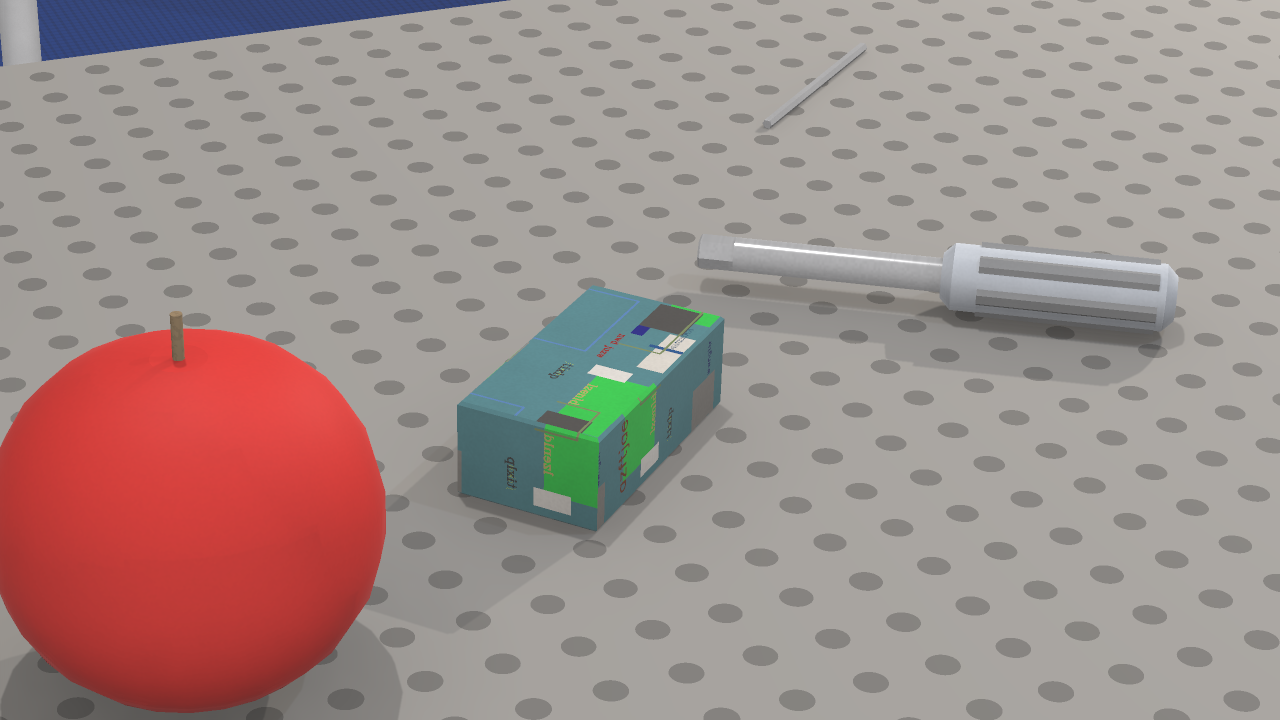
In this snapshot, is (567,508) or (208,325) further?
(208,325)

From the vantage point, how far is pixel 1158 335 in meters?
0.738

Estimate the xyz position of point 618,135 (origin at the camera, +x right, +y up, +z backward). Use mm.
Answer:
(-7, 70, -845)

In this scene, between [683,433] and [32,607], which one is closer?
[32,607]

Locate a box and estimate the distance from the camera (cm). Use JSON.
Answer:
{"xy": [589, 407], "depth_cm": 64.2}

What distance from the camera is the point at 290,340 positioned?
2.364ft

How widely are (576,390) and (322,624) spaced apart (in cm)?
11.9

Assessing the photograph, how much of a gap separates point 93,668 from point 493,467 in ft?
0.431

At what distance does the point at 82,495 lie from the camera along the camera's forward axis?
1.745 ft

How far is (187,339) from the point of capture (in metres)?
0.561

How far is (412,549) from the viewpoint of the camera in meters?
0.632

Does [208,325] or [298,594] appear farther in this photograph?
[208,325]

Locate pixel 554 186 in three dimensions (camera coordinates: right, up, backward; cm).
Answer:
(-2.5, 5.2, -81.0)

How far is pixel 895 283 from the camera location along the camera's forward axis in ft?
2.435

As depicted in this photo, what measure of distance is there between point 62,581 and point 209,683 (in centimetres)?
3.6

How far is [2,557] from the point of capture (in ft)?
1.791

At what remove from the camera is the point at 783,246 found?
2.448 feet

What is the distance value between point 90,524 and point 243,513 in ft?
0.098
